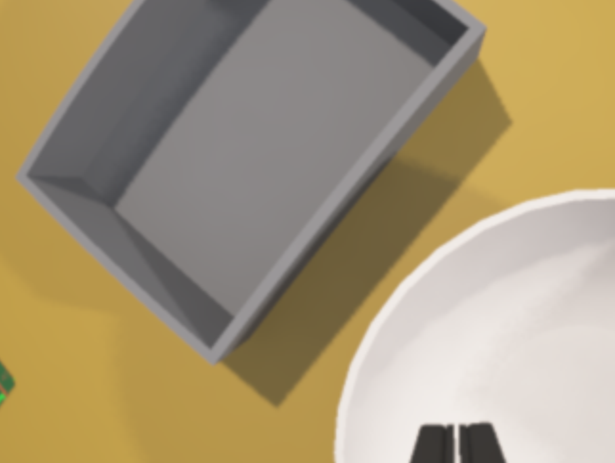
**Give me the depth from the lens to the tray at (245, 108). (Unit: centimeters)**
About 25.9 cm

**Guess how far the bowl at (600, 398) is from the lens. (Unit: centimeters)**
About 23.4 cm

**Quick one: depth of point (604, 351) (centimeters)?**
About 23.3 cm

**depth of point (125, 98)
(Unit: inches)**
About 10.3 in

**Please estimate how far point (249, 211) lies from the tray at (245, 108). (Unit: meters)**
About 0.043 m

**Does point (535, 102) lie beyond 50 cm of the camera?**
No

